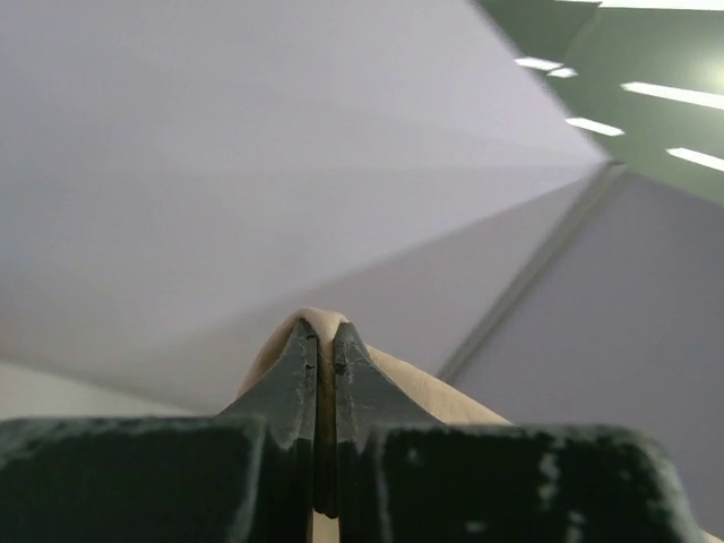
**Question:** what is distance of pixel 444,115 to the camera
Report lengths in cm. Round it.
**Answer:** It's 90 centimeters away.

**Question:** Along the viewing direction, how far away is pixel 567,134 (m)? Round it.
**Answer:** 1.04 meters from the camera.

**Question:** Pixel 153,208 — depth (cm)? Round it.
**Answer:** It's 79 centimeters away.

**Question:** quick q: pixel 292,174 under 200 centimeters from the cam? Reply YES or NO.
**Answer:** YES

